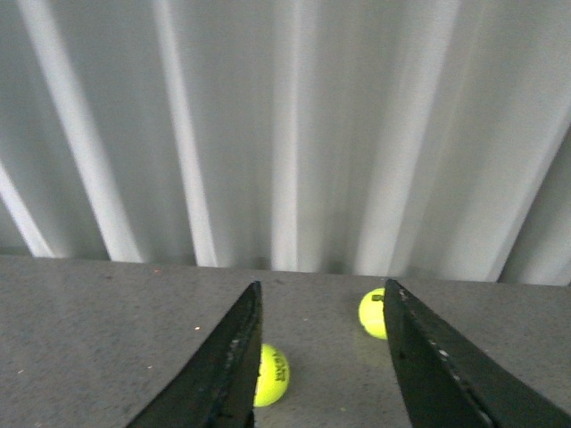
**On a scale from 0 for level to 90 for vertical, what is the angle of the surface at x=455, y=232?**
88°

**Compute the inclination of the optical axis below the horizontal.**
30°

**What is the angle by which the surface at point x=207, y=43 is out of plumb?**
1°

